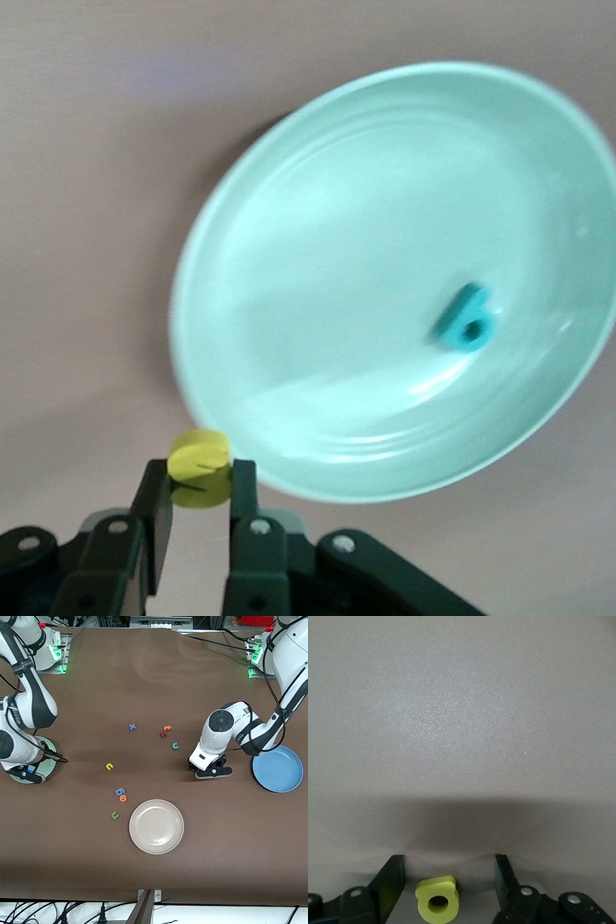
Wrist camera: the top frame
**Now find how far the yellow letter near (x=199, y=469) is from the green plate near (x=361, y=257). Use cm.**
~11.9cm

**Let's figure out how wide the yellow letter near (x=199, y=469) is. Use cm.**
~1.9cm

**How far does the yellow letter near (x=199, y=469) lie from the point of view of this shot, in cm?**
~14.5cm

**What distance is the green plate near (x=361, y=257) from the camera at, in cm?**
~21.7cm

